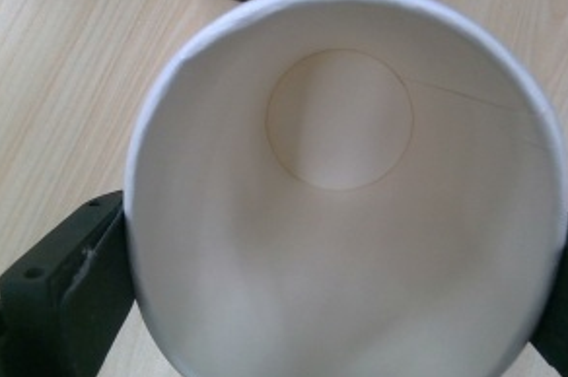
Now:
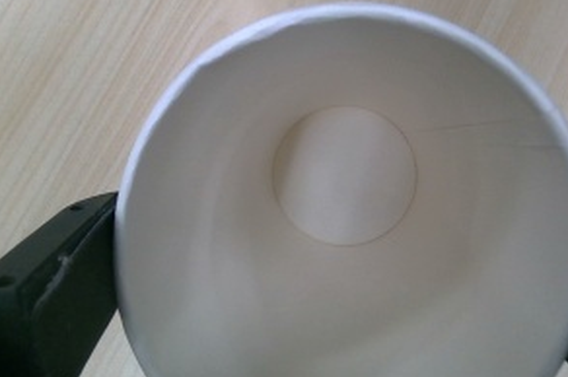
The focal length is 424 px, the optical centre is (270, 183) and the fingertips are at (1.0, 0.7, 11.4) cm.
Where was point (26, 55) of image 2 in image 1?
[14, 98]
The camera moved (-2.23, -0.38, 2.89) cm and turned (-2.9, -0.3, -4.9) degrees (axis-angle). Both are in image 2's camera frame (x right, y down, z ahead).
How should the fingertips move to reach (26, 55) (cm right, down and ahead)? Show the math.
Match in image 1: (14, 98)
Lens distortion: small
With the camera's turn undone = (14, 98) rotated by (2.9, 0.3, 4.9) degrees = (23, 54)
Disparity in x = 23 - 26 = -3 px, too small to triangulate
Depth by eye ~ 20.1 cm
Right of the camera = (x - centre x) * depth / focal length = (26 - 270) * 20.1 / 424 = -11.6 cm
Down from the camera = (y - centre y) * depth / focal length = (55 - 183) * 20.1 / 424 = -6.1 cm
From the fingertips = (right, down, depth) - fingertips = (-11.6, -6.1, 20.1) - (1.0, 0.7, 11.4) = (-12.6, -6.8, 8.7) cm
Between the fingers? no
